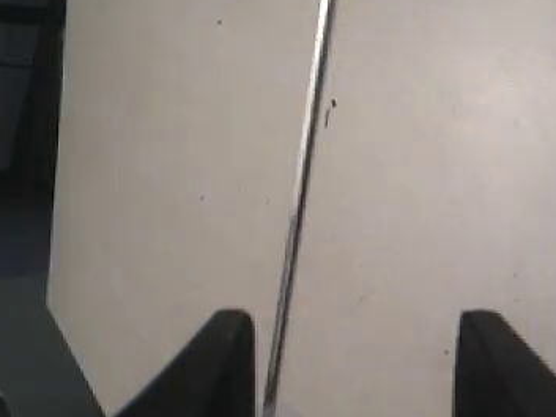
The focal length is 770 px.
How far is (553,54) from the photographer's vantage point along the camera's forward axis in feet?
0.72

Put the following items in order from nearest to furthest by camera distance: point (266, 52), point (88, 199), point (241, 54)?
point (266, 52)
point (241, 54)
point (88, 199)

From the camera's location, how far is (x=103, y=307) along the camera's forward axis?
2.253 feet

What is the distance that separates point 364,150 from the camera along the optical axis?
0.31m

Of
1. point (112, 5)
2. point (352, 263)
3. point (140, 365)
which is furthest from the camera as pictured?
point (112, 5)

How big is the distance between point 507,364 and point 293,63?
28.8 cm

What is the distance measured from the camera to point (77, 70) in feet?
2.58

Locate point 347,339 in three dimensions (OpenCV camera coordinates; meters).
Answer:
(0.029, 0.054, 0.327)

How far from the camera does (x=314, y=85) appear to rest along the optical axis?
1.156 feet

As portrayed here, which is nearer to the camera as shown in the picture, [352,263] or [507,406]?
[507,406]

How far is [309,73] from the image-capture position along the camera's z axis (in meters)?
0.36

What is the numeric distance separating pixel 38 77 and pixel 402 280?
1600mm

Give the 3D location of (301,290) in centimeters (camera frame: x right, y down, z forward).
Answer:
(1.1, 3.8, 36.4)

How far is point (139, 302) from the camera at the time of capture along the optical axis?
594 millimetres

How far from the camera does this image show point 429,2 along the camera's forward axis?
0.898 feet

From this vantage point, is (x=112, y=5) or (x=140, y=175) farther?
(x=112, y=5)

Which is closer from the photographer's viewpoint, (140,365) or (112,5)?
(140,365)

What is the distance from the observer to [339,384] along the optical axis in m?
0.33

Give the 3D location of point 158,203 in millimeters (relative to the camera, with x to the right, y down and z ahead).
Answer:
(-83, -4, 558)

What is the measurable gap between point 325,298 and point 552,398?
0.26m

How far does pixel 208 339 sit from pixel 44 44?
5.572 ft

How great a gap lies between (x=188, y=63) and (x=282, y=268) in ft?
0.60

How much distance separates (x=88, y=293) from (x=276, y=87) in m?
0.41
